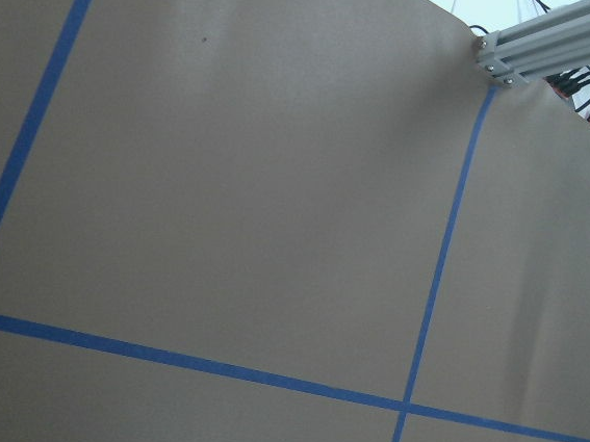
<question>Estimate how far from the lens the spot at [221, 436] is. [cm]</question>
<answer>The camera is 39.6 centimetres from the spot at [221, 436].</answer>
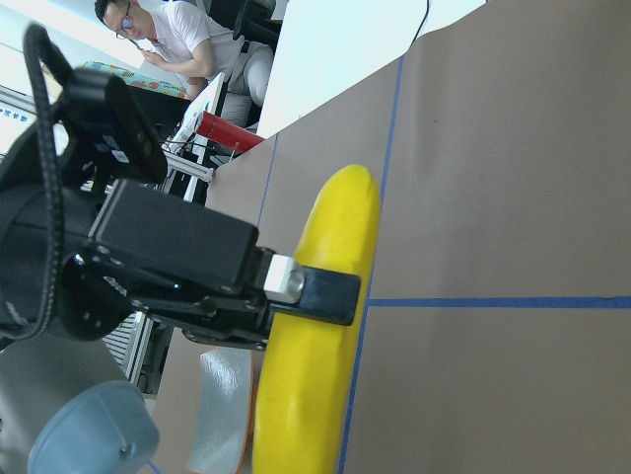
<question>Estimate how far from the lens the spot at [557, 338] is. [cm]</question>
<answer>The camera is 39.8 centimetres from the spot at [557, 338].</answer>
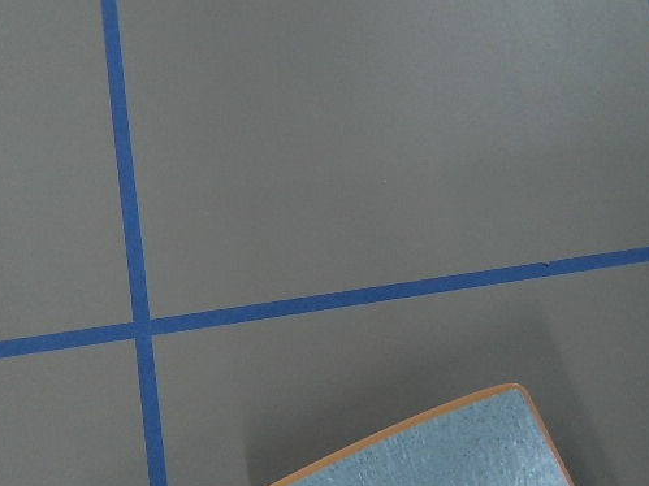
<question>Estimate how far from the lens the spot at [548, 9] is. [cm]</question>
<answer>The camera is 45.6 centimetres from the spot at [548, 9].</answer>
